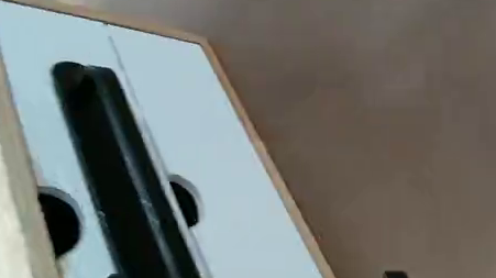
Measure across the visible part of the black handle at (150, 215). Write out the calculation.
Actual span ≈ 4.2 cm
Endpoints: (102, 232), (177, 206)
Span in pixels = √((177 - 102)² + (232 - 206)²) = 79 px
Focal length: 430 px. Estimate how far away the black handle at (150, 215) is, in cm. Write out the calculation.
Distance from the camera = focal length × actual span / span in pixels = 430 × 4.2 / 79 = 22.9 cm
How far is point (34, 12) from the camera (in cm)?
28.9
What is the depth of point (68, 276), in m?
0.199
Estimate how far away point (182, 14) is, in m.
0.458
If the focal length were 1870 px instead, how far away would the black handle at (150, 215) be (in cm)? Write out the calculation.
Distance from the camera = focal length × actual span / span in pixels = 1870 × 4.2 / 79 = 99.4 cm
